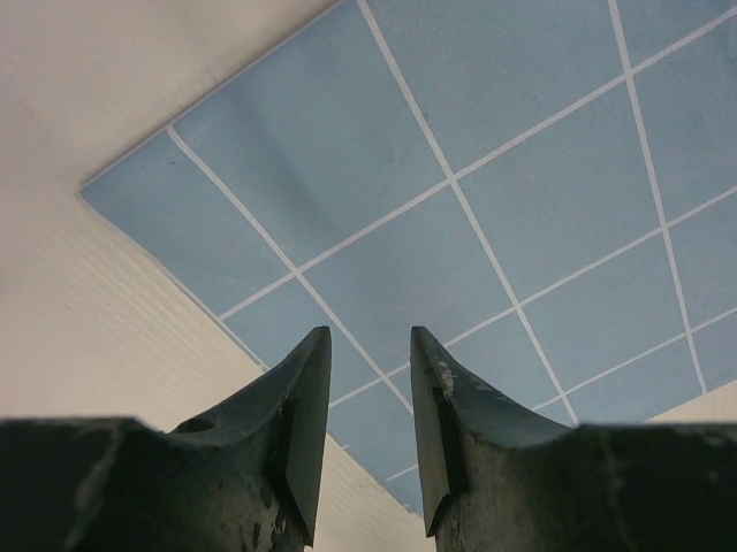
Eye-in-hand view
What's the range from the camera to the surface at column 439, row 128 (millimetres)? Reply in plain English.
The estimated depth of the surface at column 439, row 128 from the camera is 184 mm.
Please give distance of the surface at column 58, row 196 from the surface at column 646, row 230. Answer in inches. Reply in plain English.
The vector from the surface at column 58, row 196 to the surface at column 646, row 230 has a length of 10.5 in.
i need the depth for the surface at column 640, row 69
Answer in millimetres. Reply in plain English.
The camera is separated from the surface at column 640, row 69 by 182 mm.
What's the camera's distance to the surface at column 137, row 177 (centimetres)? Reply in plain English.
Measured from the camera, the surface at column 137, row 177 is 17.8 cm away.
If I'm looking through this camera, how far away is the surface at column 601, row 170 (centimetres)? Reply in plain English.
The estimated depth of the surface at column 601, row 170 from the camera is 20.3 cm.
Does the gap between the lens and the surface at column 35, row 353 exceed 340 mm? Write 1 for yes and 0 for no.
0
